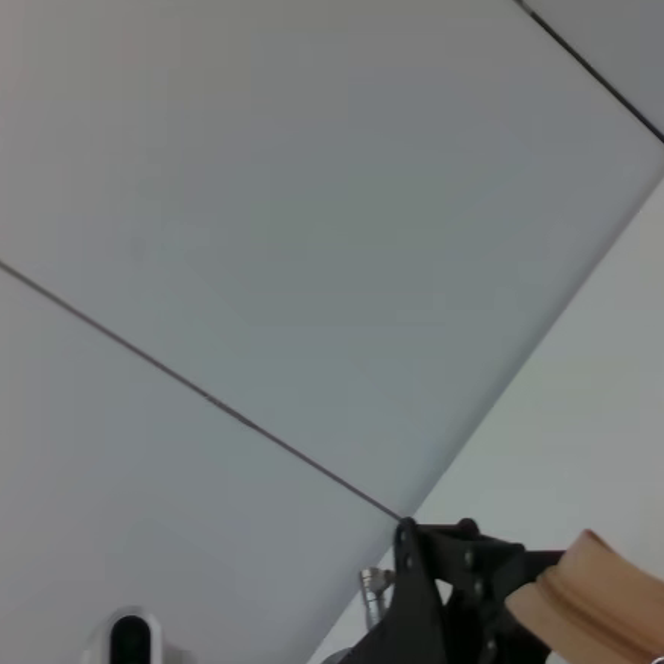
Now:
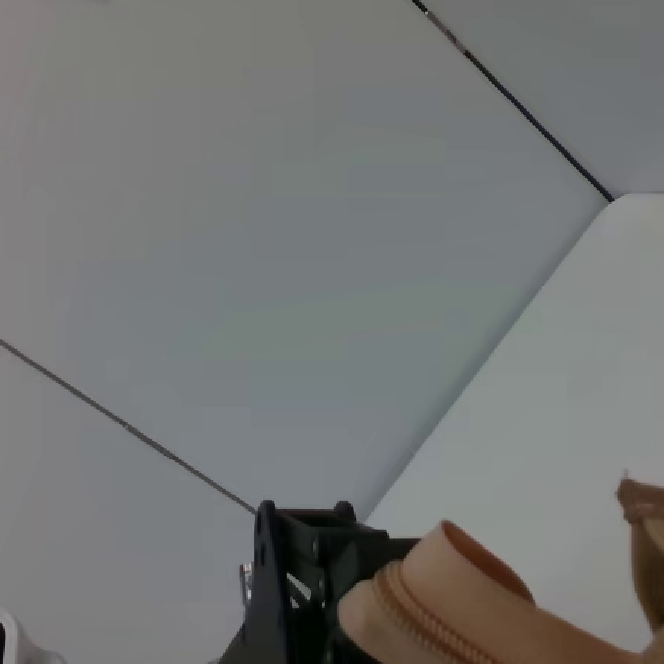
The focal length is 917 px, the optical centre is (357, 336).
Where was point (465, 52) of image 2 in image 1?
[532, 13]
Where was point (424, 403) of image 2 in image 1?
[496, 366]
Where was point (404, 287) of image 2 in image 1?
[474, 253]
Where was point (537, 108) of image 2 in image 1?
[605, 67]
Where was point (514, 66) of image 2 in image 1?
[582, 26]
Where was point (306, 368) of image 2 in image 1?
[379, 335]
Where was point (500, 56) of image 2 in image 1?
[567, 17]
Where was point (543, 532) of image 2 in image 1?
[621, 493]
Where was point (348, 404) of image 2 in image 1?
[421, 369]
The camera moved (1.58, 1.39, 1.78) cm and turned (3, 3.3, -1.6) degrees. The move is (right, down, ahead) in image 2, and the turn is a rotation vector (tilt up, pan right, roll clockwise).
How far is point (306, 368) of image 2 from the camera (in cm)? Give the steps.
Same point in image 1: (379, 335)
Lens distortion: small
Corrected for the turn = (379, 335) rotated by (-3, -3.3, 1.6) degrees = (326, 383)
Shift in x = 326 - 306 = 20 px
Pixels from centre = 326 - 357 = -31 px
Depth = (focal length * move right - pixels from centre * move ahead) / shift = (917 * 1.58 - (-31) * 1.78) / 20 = (1448.86 - (-55.18)) / 20 = 1504.04 / 20 = 75.2 cm
